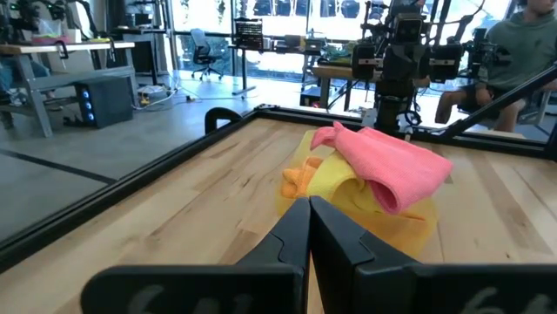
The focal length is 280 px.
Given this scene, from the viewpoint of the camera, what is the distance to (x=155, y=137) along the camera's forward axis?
9.797ft

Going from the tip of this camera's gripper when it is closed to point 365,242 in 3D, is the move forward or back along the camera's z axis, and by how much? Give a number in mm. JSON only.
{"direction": "back", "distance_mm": 41}

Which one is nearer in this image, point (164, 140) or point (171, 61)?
point (164, 140)

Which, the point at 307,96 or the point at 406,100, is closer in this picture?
the point at 406,100

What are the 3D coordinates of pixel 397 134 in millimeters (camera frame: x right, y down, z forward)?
(293, -63, 709)

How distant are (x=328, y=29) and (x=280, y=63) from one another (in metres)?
0.951

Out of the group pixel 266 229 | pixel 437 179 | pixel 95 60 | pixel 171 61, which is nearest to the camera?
pixel 437 179

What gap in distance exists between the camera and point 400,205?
0.260 m

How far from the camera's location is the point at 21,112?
2.824m

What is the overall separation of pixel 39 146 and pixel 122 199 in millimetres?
3045

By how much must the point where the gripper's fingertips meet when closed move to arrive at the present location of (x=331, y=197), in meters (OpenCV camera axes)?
(0.042, 0.020, 0.186)

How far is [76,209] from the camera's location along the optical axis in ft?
1.221

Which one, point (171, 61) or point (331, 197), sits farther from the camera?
point (171, 61)

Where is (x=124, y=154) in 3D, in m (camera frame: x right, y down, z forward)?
(-1.433, -0.047, 2.569)

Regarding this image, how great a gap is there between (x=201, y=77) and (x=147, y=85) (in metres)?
1.040

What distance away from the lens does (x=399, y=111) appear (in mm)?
695

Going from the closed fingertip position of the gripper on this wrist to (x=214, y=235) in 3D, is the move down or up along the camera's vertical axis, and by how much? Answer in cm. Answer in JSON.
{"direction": "down", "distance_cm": 7.7}

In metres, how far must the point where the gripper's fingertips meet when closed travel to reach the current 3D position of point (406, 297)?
0.071

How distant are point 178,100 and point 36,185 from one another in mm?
2507

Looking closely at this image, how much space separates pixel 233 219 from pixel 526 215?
1.430ft

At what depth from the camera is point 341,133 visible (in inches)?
13.23

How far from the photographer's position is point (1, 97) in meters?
2.910

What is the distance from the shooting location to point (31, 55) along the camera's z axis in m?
2.761

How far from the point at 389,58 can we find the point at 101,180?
7.467 feet

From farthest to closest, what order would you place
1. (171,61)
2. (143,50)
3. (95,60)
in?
(171,61) > (143,50) > (95,60)

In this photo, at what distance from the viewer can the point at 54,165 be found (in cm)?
232.6

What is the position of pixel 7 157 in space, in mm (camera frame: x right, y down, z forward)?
(-2368, -22, 2415)
